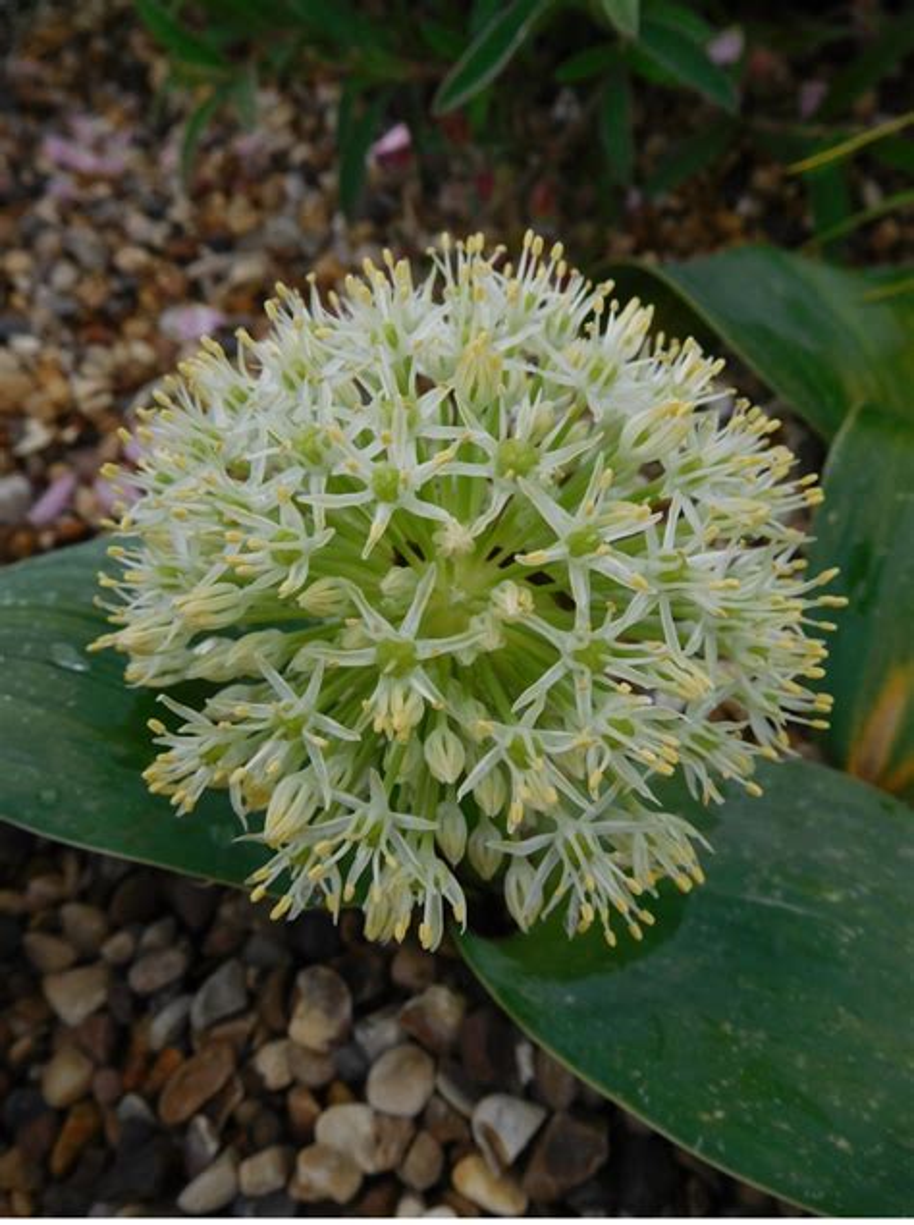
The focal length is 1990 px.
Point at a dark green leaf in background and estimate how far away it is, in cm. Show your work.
Position in the image: (618, 122)
Edge pixels: (616, 56), (621, 184)
Size in the image = √((621 − 616)² + (184 − 56)²) = 128 px
Actual size ≈ 2.5 cm
Depth = focal length × actual size / size in the image = 1990 × 2.5 / 128 = 38.9 cm
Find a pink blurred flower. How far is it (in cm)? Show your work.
Position in the image: (87, 149)
Edge pixels: (41, 143), (128, 153)
Size in the image = √((128 − 41)² + (153 − 143)²) = 88 px
Actual size ≈ 2.1 cm
Depth = focal length × actual size / size in the image = 1990 × 2.1 / 88 = 47.5 cm
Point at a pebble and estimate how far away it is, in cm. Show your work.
Position in the image: (365, 1135)
Edge pixels: (319, 1119), (405, 1150)
Size in the image = √((405 − 319)² + (1150 − 1119)²) = 91 px
Actual size ≈ 1.5 cm
Depth = focal length × actual size / size in the image = 1990 × 1.5 / 91 = 32.8 cm
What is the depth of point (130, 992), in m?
0.341
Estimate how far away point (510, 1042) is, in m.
0.332
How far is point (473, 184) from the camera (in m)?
0.442
